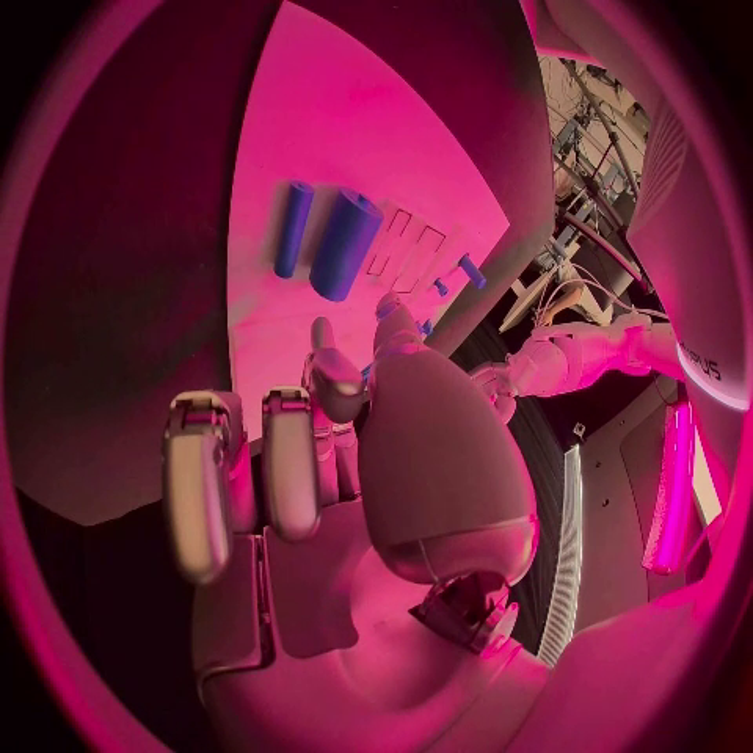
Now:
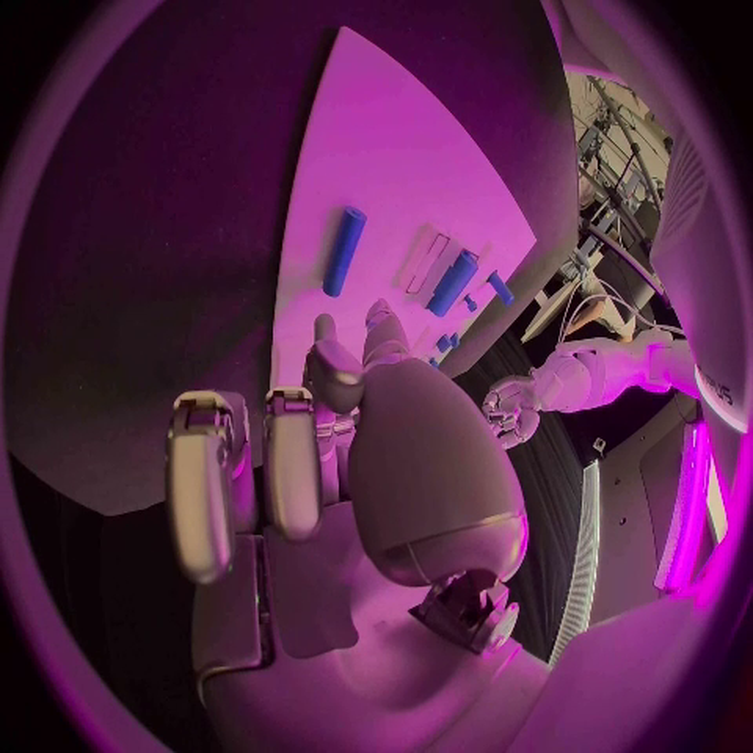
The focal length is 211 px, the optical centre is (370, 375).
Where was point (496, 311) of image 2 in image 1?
[470, 298]
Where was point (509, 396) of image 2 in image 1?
[485, 382]
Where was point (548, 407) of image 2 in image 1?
[524, 392]
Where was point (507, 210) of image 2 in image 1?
[477, 190]
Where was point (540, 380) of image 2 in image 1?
[515, 365]
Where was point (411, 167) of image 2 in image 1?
[366, 138]
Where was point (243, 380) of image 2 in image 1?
[205, 373]
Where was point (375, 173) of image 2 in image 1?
[325, 145]
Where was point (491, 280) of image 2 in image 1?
[463, 263]
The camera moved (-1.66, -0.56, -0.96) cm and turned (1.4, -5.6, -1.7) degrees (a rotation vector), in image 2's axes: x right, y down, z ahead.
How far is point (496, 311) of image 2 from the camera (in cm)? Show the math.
Same point in image 1: (470, 298)
Lens distortion: too large to triangulate
Depth by eye ≈ 44.8 cm
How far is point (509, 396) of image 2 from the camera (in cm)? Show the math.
Same point in image 1: (485, 382)
Lens distortion: too large to triangulate
Depth by eye ≈ 39.8 cm
